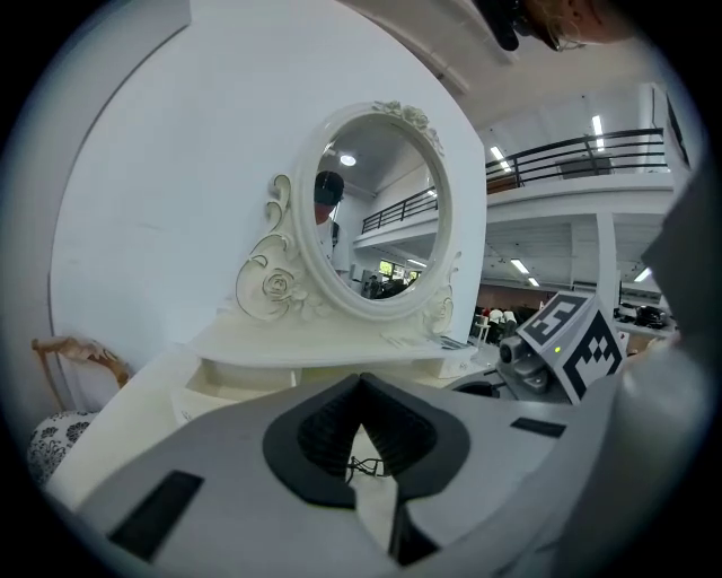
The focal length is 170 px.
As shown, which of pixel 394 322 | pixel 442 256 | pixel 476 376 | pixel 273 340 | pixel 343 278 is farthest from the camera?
pixel 442 256

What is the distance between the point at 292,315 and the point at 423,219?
52.1 cm

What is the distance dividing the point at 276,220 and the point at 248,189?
11.4 cm

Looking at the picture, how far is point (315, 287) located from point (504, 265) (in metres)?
5.689

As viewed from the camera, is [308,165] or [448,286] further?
[448,286]

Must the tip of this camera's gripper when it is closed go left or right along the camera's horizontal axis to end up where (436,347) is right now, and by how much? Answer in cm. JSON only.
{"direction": "right", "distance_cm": 20.5}

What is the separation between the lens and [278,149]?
317mm

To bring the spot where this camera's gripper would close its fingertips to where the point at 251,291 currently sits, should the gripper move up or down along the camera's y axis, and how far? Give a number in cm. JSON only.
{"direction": "up", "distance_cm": 4.1}

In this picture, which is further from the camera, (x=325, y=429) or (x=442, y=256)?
(x=442, y=256)

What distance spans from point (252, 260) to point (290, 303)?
11.7 centimetres

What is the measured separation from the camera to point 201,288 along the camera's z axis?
11.37 inches

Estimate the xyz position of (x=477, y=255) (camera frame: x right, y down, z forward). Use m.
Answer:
(0.582, -0.149, 0.732)

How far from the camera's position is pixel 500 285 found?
4.767 m

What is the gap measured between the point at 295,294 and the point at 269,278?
0.065m

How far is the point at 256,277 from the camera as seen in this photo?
0.307 meters

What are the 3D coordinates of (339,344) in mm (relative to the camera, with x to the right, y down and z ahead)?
(-44, 125, 347)

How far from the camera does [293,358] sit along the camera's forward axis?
24.0 cm

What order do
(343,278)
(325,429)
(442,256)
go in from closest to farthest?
(325,429) → (343,278) → (442,256)

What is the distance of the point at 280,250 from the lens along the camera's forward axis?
323mm

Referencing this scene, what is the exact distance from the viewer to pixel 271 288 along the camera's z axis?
30.7 cm

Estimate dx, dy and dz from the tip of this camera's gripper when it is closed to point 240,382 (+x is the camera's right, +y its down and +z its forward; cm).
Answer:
(-19.9, 10.2, 10.9)

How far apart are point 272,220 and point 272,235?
3.4cm

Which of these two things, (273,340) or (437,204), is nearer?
(273,340)

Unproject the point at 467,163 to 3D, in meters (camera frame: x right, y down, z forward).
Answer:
(0.536, -0.610, 0.649)

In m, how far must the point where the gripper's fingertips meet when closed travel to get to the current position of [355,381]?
0.020

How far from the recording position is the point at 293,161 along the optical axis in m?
0.336

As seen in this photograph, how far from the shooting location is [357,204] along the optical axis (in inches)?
17.39
